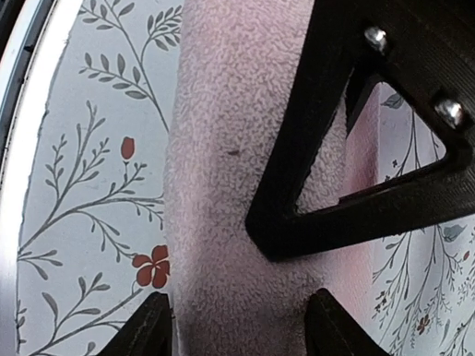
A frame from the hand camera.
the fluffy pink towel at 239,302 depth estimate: 80 mm.
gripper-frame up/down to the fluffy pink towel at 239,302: Up by 13 mm.
